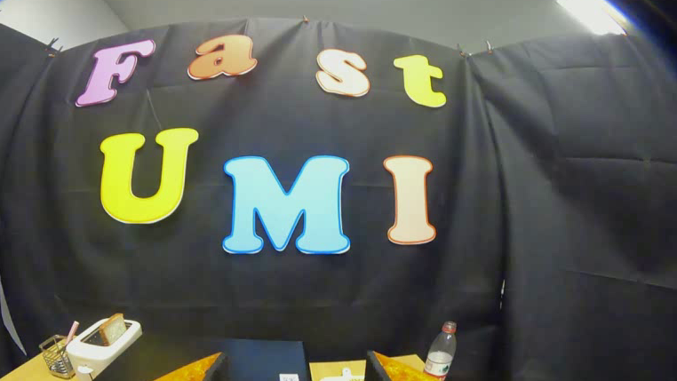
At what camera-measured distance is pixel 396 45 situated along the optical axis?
1.030 m

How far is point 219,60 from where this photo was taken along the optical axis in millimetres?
819

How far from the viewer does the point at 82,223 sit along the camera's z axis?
1.984ft

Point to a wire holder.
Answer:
(58, 356)

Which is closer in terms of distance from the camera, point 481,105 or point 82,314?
point 82,314

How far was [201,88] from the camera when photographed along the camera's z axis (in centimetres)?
78.6

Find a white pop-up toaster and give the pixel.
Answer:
(106, 345)

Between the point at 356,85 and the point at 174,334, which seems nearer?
the point at 174,334

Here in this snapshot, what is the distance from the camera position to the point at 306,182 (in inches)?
33.05

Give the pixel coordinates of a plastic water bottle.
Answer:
[440, 351]

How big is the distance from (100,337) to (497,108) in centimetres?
143.5

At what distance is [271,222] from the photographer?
0.792 meters

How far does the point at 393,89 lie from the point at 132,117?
856 mm

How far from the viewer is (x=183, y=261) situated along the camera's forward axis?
697mm

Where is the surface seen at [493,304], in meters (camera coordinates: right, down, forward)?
(0.532, 0.395, 0.802)

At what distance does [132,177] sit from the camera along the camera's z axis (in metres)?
0.686

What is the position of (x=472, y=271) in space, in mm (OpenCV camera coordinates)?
(457, 284, 870)

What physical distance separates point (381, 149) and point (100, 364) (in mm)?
971

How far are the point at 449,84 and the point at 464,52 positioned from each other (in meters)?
0.293
